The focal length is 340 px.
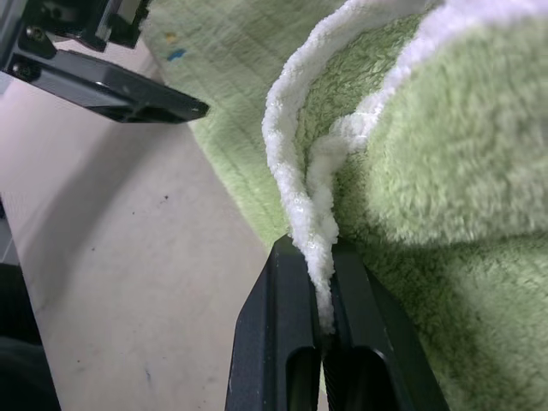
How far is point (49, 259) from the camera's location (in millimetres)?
241

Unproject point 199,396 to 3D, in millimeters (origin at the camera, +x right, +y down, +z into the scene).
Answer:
(-30, 80, 144)

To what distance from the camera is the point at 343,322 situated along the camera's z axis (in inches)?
2.45

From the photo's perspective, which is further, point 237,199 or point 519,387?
point 237,199

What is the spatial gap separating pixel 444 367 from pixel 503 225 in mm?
35

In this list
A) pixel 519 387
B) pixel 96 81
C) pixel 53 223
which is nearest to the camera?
pixel 519 387

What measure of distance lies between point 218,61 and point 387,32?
0.13m

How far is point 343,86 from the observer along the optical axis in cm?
10.0

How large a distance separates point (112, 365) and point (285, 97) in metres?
0.16

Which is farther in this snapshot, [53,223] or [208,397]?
[53,223]

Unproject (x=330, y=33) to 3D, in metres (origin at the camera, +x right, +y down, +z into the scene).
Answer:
(0.017, -0.049, 0.093)

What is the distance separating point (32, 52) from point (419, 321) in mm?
164

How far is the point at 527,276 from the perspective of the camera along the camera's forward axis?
0.07 m

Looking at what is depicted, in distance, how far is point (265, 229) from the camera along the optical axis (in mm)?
147

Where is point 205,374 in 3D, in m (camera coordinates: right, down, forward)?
(-0.028, 0.072, 0.145)

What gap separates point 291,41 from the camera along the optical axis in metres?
0.17

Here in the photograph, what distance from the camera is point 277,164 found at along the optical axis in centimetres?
8.3

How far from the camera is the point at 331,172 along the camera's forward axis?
0.289 feet

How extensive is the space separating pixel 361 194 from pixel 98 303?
17.7 centimetres

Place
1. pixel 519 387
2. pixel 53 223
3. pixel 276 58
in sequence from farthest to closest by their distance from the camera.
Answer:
pixel 53 223
pixel 276 58
pixel 519 387

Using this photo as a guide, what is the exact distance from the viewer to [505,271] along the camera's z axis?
0.245ft

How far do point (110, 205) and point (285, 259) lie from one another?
18.4 cm

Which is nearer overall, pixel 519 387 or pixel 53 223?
pixel 519 387
